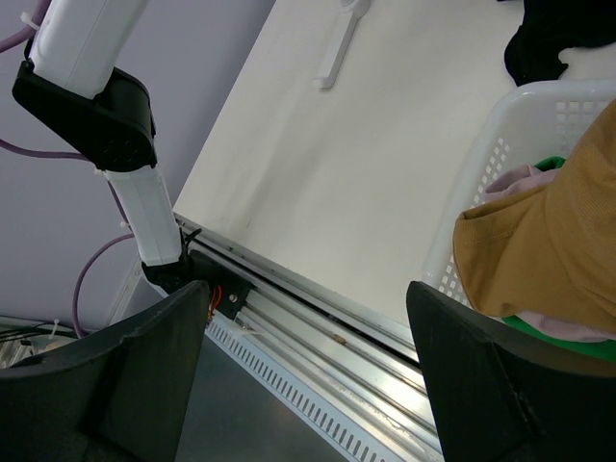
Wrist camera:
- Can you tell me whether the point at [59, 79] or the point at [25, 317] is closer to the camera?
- the point at [59, 79]
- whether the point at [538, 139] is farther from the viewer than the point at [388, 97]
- nope
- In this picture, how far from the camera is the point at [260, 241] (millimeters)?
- around 662 millimeters
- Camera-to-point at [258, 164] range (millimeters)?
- around 739 millimeters
